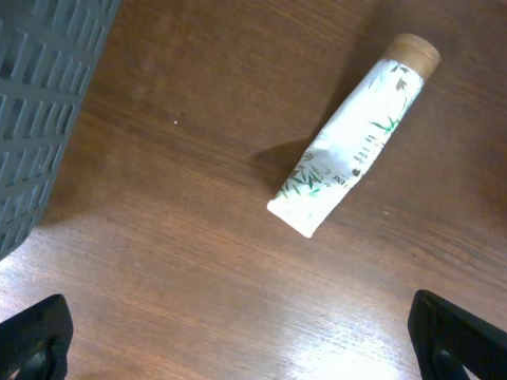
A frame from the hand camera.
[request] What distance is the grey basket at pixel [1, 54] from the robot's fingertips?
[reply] 0.18 m
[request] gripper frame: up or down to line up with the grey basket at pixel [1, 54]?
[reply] up
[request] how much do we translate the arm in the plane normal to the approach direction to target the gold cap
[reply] right: 0.15 m and up: 0.05 m
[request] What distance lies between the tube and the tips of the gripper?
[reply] 0.27 m
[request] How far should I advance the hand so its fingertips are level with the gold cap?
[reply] 0.26 m
